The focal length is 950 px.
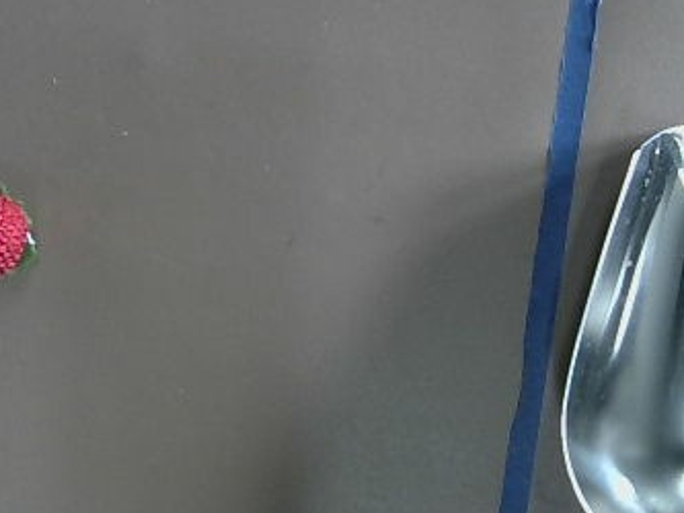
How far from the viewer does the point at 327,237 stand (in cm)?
34.1

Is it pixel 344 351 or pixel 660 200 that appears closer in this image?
pixel 660 200

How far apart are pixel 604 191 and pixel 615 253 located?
2.5cm

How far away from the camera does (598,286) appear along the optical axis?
1.058 ft

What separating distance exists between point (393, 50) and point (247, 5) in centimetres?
5.4

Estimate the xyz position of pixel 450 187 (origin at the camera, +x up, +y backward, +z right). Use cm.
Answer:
(2.4, -33.7, 3.8)

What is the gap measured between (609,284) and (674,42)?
0.086 m

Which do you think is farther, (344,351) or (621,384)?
(344,351)

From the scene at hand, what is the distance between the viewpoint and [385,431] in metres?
0.348

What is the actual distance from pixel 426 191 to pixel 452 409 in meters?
0.079

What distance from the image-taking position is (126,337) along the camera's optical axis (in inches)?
13.74

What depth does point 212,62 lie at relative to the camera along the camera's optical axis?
0.335m

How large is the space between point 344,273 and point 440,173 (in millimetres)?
50

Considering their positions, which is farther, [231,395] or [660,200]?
[231,395]

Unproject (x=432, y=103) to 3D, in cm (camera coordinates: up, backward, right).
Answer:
(5.4, -33.4, 3.2)

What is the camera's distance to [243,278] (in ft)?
1.129

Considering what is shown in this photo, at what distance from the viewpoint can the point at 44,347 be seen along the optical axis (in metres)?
0.351

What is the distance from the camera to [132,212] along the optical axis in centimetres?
34.3

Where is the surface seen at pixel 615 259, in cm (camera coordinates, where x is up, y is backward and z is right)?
(-0.1, -32.3, 9.1)

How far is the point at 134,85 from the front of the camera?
0.338 meters

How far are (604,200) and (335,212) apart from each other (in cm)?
9.4
